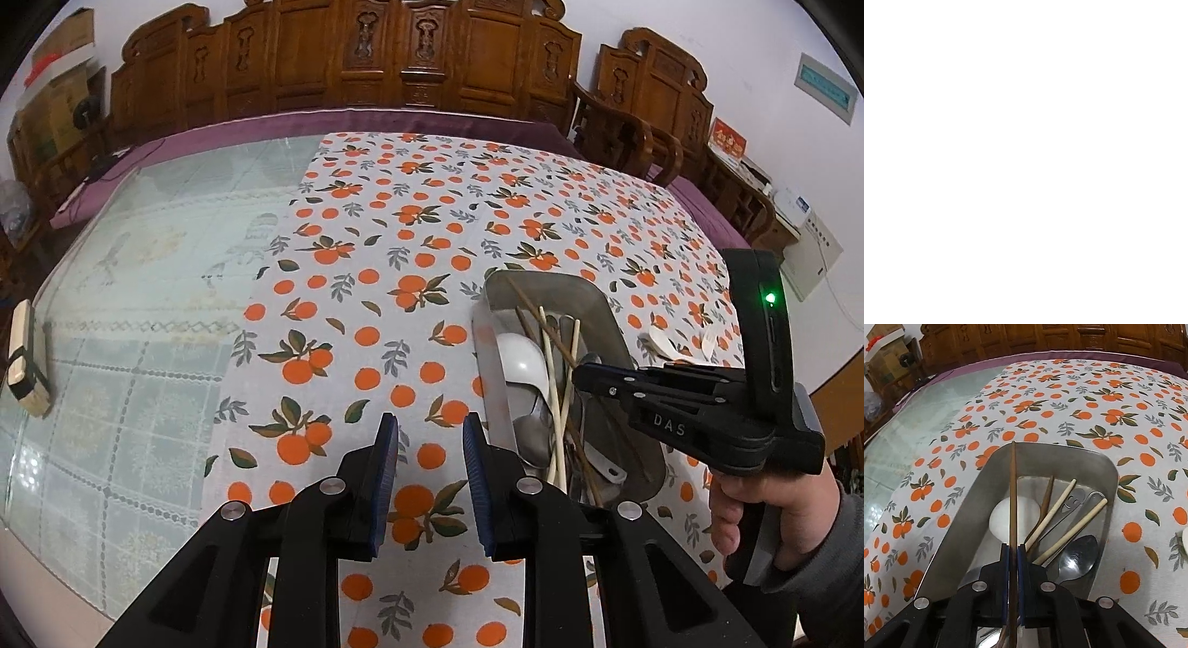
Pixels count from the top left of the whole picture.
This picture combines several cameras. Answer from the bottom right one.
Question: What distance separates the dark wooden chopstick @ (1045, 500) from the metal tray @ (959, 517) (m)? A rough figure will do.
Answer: 0.09m

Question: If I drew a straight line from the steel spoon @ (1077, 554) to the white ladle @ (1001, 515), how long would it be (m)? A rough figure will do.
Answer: 0.08m

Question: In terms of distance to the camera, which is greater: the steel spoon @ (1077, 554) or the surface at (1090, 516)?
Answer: the surface at (1090, 516)

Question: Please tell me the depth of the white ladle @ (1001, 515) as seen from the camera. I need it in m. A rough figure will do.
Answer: 0.18m

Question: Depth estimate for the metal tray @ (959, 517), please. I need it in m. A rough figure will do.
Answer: 0.15m

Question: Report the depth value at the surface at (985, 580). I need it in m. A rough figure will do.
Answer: 0.08m

